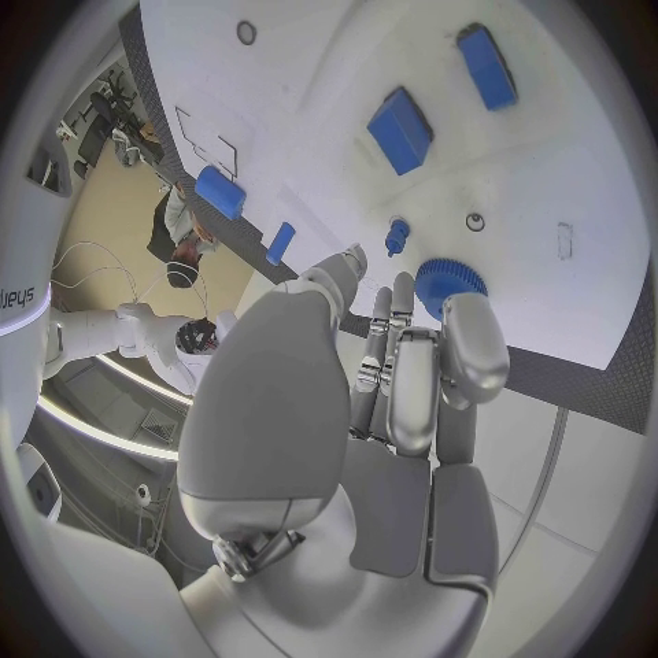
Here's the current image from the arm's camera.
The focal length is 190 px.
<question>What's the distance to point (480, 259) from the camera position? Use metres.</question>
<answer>0.094 metres.</answer>
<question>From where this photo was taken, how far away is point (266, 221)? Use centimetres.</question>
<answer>23.2 centimetres.</answer>
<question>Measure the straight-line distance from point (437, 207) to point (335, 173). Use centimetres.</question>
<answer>6.5 centimetres.</answer>
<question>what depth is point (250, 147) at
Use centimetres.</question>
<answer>11.7 centimetres.</answer>
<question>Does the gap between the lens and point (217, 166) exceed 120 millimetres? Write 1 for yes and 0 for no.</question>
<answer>1</answer>
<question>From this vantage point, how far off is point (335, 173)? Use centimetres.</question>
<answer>10.4 centimetres.</answer>
